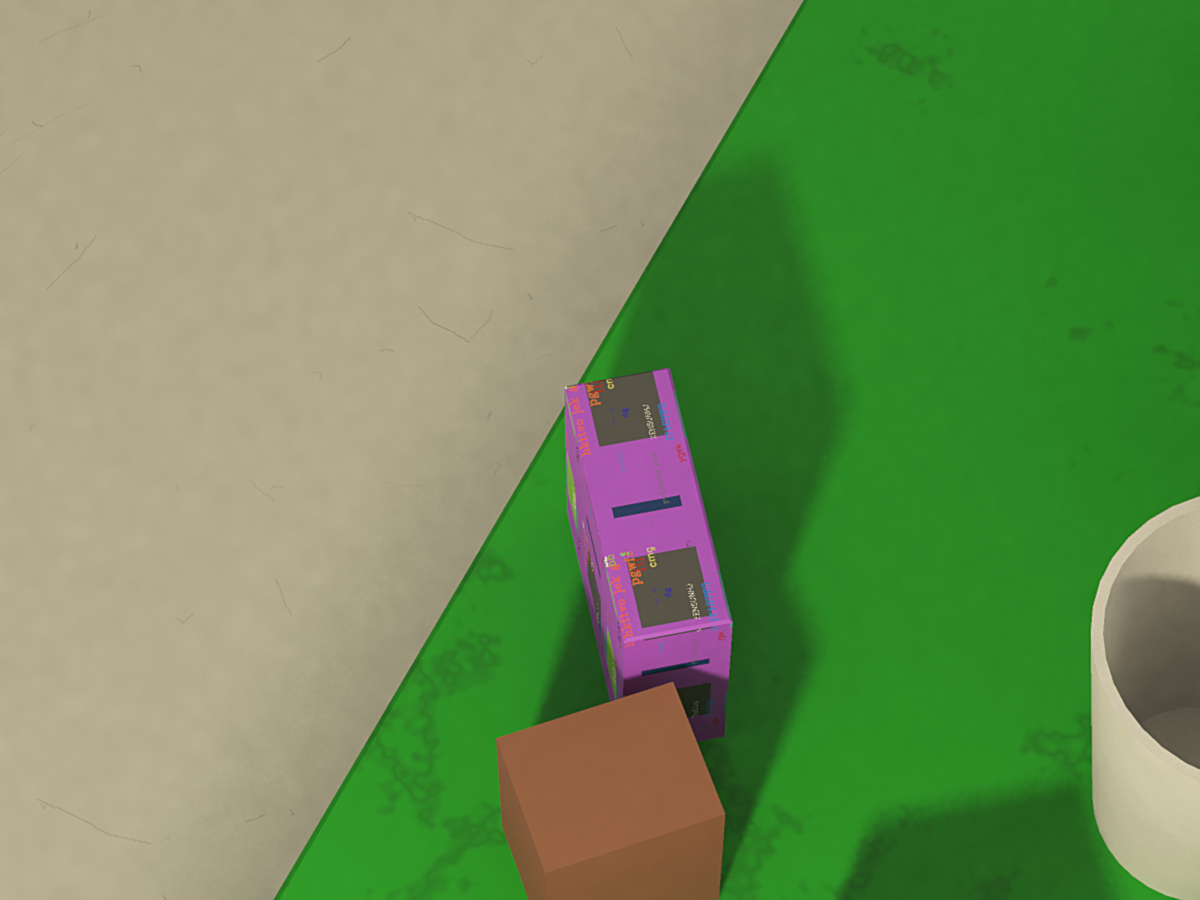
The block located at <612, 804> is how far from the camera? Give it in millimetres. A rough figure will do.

911

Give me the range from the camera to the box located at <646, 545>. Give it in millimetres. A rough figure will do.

930

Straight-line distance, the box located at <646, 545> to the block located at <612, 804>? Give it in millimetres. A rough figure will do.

69

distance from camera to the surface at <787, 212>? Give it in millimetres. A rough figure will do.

1066

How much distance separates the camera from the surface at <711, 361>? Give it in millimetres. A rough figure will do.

1041

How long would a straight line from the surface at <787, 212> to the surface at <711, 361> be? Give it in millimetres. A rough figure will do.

56

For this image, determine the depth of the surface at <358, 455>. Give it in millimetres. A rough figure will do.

1852

